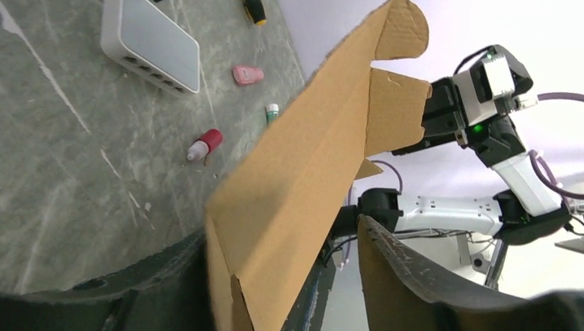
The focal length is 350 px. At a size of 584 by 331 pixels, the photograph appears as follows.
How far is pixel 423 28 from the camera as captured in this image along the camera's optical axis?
8.82 inches

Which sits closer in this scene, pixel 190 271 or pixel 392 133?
pixel 190 271

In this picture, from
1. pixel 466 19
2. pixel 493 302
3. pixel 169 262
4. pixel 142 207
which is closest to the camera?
pixel 493 302

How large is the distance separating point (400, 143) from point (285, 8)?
0.625m

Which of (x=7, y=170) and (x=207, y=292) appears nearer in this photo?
(x=207, y=292)

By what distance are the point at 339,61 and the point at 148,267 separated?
0.127 metres

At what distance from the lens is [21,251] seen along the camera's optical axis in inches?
8.76

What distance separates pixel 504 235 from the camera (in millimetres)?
623

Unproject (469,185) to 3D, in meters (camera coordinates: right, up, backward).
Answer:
(0.482, -0.054, -0.926)

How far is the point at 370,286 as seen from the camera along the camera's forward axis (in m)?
0.112

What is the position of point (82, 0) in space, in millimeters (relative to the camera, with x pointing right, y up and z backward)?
(-176, 139, -309)

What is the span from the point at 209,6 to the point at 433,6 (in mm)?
505

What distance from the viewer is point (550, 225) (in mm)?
579

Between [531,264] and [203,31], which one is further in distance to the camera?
[531,264]

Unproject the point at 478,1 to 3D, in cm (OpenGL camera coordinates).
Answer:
(39.2, 34.4, -72.6)

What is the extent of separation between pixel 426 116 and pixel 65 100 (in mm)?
344

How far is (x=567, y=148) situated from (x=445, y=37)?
406 mm

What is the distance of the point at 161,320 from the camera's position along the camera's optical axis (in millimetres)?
76

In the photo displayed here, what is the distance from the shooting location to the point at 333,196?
233 mm

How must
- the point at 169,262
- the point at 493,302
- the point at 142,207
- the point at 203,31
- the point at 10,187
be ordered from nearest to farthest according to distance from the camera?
the point at 493,302
the point at 169,262
the point at 10,187
the point at 142,207
the point at 203,31

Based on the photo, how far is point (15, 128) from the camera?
0.779 feet

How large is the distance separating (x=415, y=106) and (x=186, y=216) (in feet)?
0.800

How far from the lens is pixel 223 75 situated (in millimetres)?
493
